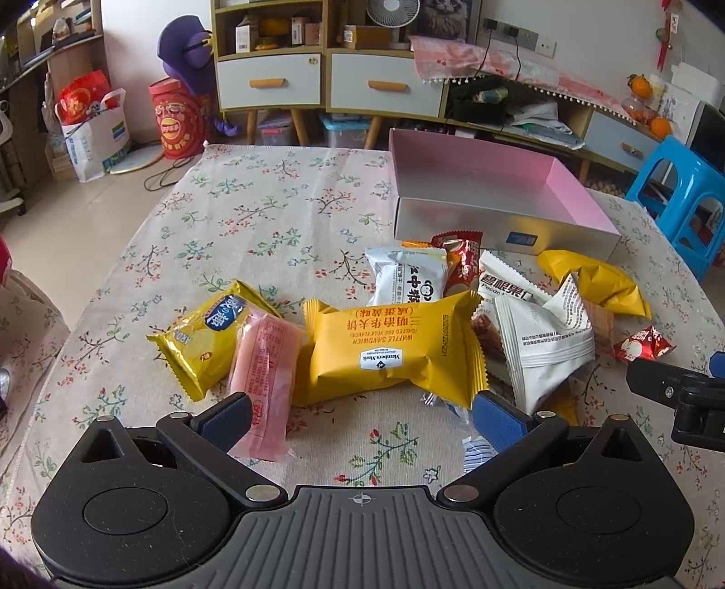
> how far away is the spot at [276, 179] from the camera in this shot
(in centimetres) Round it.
39 centimetres.
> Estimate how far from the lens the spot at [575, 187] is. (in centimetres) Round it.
That's 37 centimetres.
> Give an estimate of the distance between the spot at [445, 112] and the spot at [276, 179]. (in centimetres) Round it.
85 centimetres
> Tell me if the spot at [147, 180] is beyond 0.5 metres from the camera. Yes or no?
Yes.
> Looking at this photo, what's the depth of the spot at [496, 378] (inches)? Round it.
8 inches from the camera.
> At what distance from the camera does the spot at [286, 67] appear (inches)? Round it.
Roughly 34 inches.
